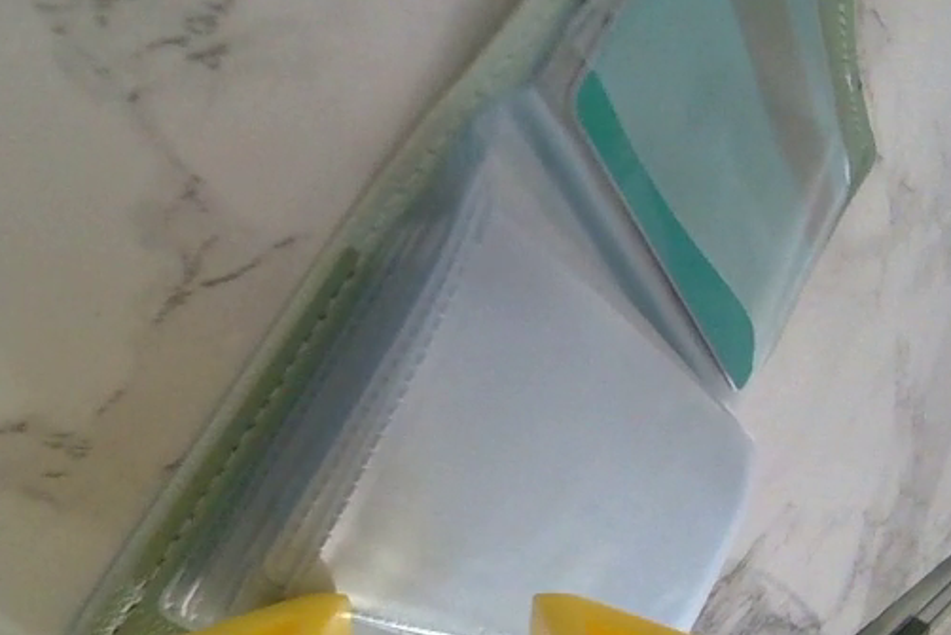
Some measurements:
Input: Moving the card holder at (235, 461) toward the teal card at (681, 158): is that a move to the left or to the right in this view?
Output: right
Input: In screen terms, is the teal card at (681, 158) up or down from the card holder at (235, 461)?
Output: up
